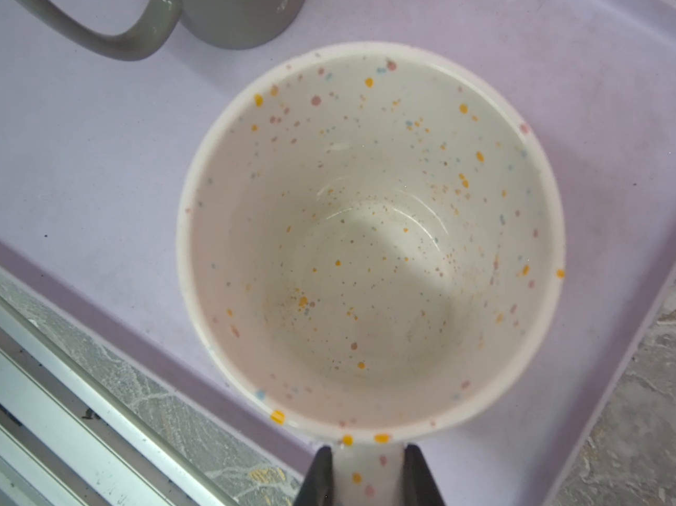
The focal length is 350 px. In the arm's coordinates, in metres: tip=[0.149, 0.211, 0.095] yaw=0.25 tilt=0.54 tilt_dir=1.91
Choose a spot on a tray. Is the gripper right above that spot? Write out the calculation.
Tray: pixel (54, 177)
Where the gripper would land: (374, 384)
Gap right in the image ≈ -0.171 m
Gap up in the image ≈ 0.102 m
Image right, in the arm's axes = (cos(yaw), sin(yaw)) = (cos(0.25), sin(0.25)) = (0.969, 0.247)
Image up, in the arm's axes = (-sin(yaw), cos(yaw)) = (-0.247, 0.969)
Move = gap right * image right + gap up * image up = -0.171 * (0.969, 0.247) + 0.102 * (-0.247, 0.969) = (-0.191, 0.057) m
Target = tip + move = (0.149, 0.211) + (-0.191, 0.057) = (-0.042, 0.268) m
Distance to move = sqrt((-0.191)^2 + 0.057^2) = 0.199 m
Lined up (within 0.02 m)? 0.199 >= 0.02, so no
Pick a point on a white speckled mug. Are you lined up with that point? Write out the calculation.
White speckled mug: pixel (369, 242)
Where the gripper would land: (374, 384)
Gap right in the image ≈ -0.001 m
Gap up in the image ≈ 0.064 m
Image right, in the arm's axes = (cos(yaw), sin(yaw)) = (cos(0.25), sin(0.25)) = (0.969, 0.247)
Image up, in the arm's axes = (-sin(yaw), cos(yaw)) = (-0.247, 0.969)
Move = gap right * image right + gap up * image up = -0.001 * (0.969, 0.247) + 0.064 * (-0.247, 0.969) = (-0.017, 0.062) m
Target = tip + move = (0.149, 0.211) + (-0.017, 0.062) = (0.132, 0.273) m
Distance to move = sqrt((-0.017)^2 + 0.062^2) = 0.064 m
Lined up (within 0.02 m)? 0.064 >= 0.02, so no
